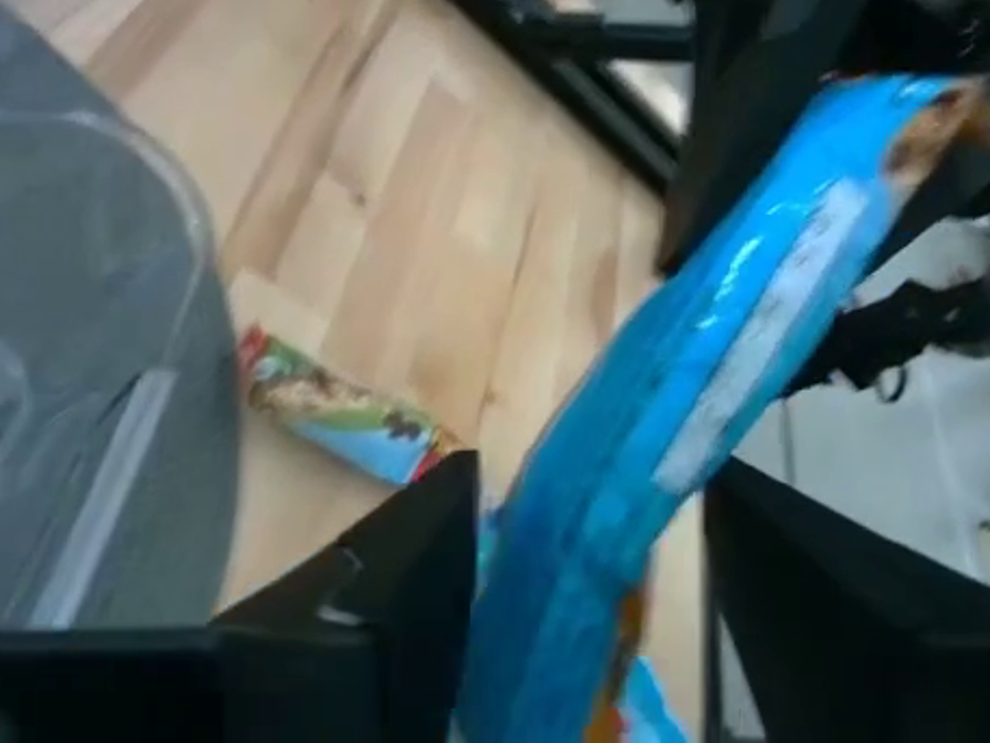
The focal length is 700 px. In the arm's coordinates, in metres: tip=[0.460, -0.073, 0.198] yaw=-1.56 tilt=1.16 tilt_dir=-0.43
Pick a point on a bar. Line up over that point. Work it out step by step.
Bar: at (739, 310)
Spot straight below the gripper: (592, 481)
Gap right in the image ≈ -0.009 m, after correcting for the viewing angle (in raw pixels, the point is right of the landing spot)
Gap up in the image ≈ 0.009 m
Image right, in the arm's axes = (cos(yaw), sin(yaw)) = (cos(-1.56), sin(-1.56)) = (0.011, -1.000)
Image up, in the arm's axes = (-sin(yaw), cos(yaw)) = (1.000, 0.011)
Move = gap right × image right + gap up × image up = -0.009 × (0.011, -1.000) + 0.009 × (1.000, 0.011) = (0.009, 0.009) m
New position = tip + move = (0.460, -0.073) + (0.009, 0.009) = (0.469, -0.064) m
Distance to move = √(0.009² + 0.009²) = 0.013 m
Lined up before moving (within 0.02 m)? 0.013 < 0.02, so yes
